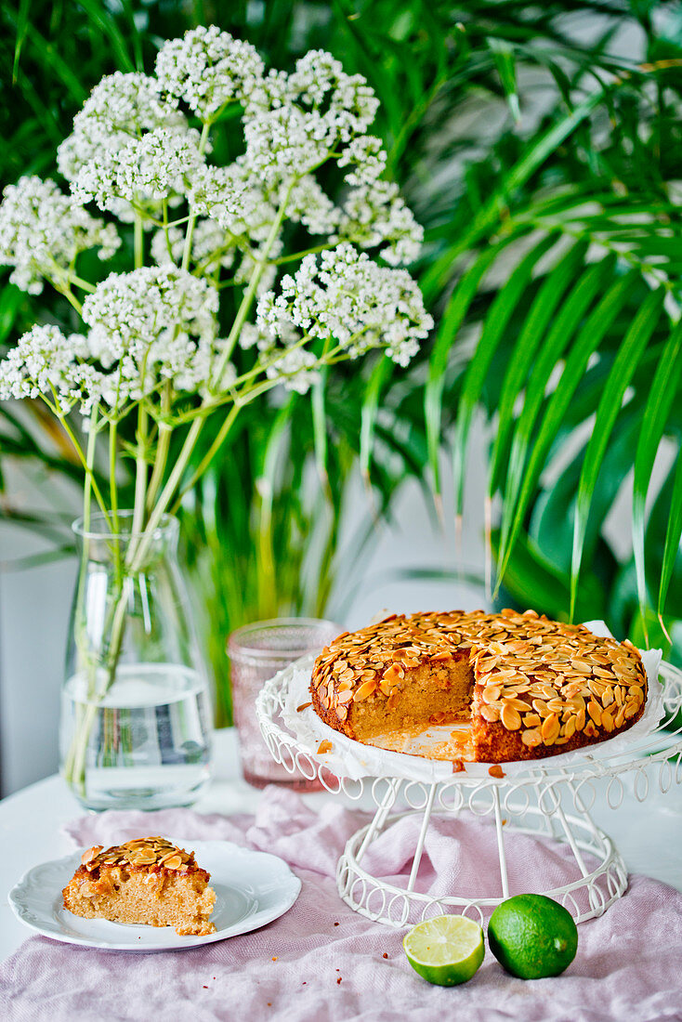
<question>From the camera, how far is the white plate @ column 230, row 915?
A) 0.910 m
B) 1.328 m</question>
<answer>A) 0.910 m</answer>
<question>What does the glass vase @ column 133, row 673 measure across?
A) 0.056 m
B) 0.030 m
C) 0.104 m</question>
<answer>C) 0.104 m</answer>
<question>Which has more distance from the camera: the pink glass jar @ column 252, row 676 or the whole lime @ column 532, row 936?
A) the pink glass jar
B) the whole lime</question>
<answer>A) the pink glass jar</answer>
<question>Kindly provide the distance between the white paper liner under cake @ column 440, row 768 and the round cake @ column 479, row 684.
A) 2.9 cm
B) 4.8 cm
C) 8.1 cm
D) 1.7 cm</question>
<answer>C) 8.1 cm</answer>
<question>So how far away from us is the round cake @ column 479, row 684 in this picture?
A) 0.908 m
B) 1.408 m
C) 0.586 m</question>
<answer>A) 0.908 m</answer>
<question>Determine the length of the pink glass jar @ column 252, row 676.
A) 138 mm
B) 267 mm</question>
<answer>A) 138 mm</answer>
